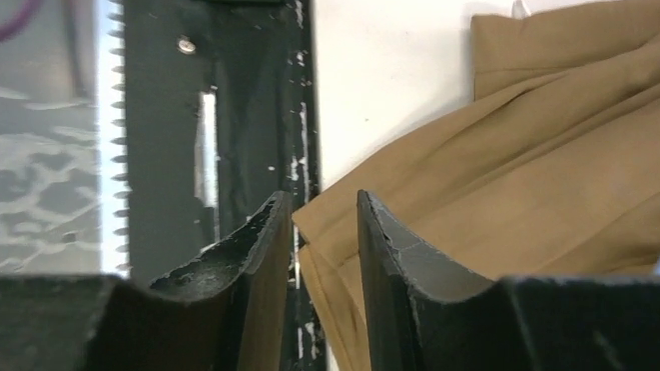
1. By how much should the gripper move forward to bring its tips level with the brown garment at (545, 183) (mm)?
Around 62 mm
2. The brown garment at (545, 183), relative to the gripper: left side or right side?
Right
